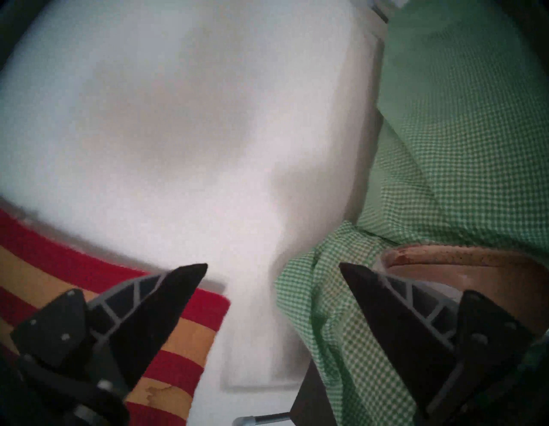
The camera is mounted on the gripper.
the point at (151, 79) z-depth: 23.3 cm
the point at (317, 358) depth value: 22.6 cm
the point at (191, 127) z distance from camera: 25.8 cm
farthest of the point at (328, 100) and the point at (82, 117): the point at (328, 100)
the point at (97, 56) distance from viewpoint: 19.8 cm
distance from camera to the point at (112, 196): 21.8 cm
